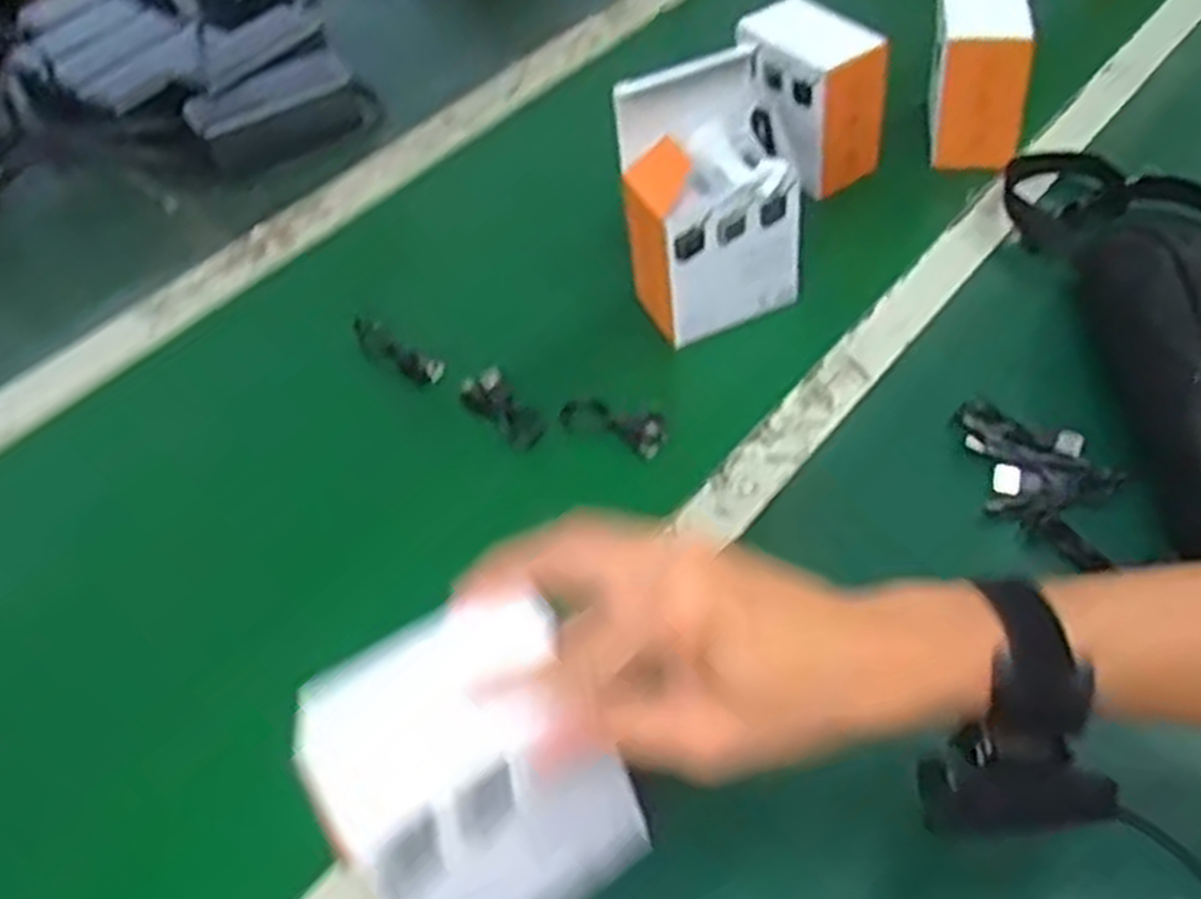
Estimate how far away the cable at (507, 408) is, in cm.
72.8
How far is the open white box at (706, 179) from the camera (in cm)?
73.5
